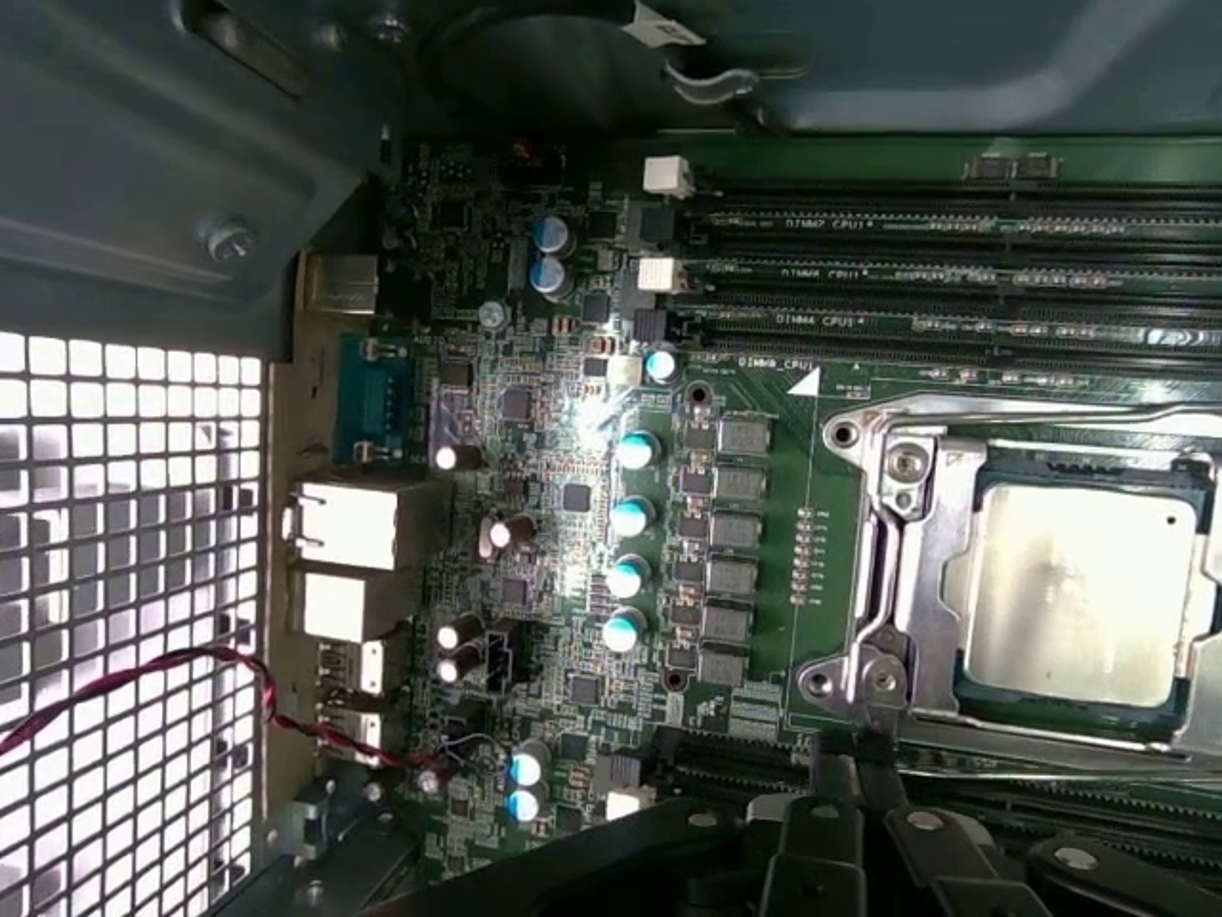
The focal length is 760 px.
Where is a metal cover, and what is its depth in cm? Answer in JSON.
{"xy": [1079, 593], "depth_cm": 14.8}
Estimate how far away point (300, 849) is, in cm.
17.4
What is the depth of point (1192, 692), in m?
0.14
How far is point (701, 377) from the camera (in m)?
0.17
